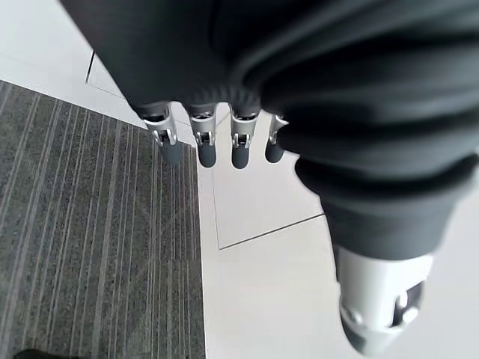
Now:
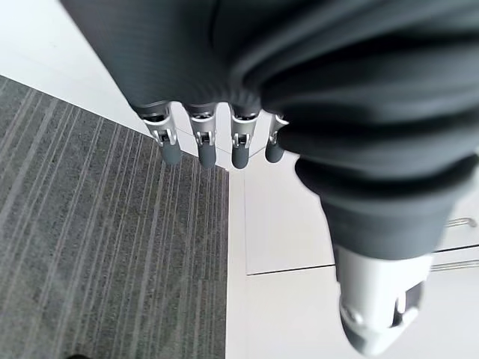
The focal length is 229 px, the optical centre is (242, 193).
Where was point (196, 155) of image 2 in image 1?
hidden
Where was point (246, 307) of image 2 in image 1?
[221, 282]
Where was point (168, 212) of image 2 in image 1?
[127, 193]
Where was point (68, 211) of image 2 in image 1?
[4, 196]
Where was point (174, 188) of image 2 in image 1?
[132, 166]
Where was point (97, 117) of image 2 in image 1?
[33, 93]
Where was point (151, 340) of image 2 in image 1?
[117, 327]
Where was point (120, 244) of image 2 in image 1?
[70, 229]
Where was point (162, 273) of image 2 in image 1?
[124, 256]
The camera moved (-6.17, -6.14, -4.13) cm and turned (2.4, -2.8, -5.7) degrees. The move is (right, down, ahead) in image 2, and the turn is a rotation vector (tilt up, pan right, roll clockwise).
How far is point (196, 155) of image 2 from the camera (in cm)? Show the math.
In image 1: hidden, so can't triangulate
Depth ≈ 81.9 cm
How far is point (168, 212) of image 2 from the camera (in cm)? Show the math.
In image 1: (127, 193)
Lens distortion: small
With the camera's turn undone = (127, 193) rotated by (-2.4, 2.8, 5.7) degrees = (141, 192)
Parallax in x = 141 - 168 = -27 px
Pixels from centre = 141 - 242 = -101 px
Depth = (focal length * move right - pixels from centre * move ahead) / parallax = (229 * (-6.17) - (-101) * (-4.13)) / (-27) = (-1412.93 - 417.13) / (-27) = -1830.06 / (-27) = 67.8 cm
